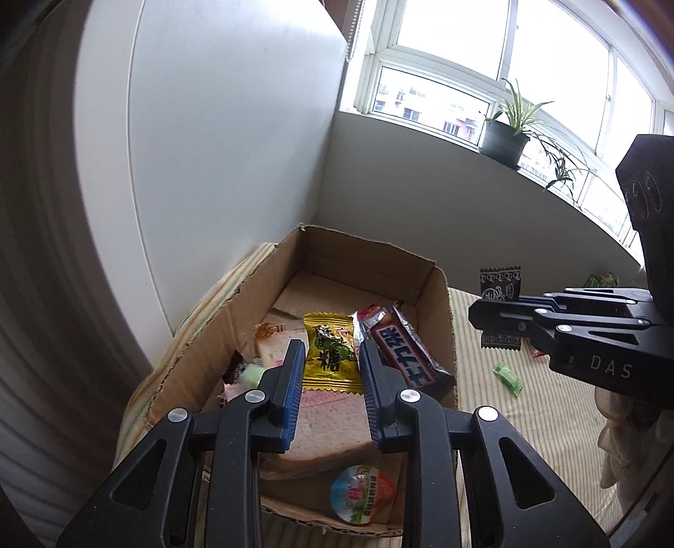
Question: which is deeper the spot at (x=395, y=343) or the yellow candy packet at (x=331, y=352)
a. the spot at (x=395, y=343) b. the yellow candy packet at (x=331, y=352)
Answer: a

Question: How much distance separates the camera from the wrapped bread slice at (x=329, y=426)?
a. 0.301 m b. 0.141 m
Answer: b

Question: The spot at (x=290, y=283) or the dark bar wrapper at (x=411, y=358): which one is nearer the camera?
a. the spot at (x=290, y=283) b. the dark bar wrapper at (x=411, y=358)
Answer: b

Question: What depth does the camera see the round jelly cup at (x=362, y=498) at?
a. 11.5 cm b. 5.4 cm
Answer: a

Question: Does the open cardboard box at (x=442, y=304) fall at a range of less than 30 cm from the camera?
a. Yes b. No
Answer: a

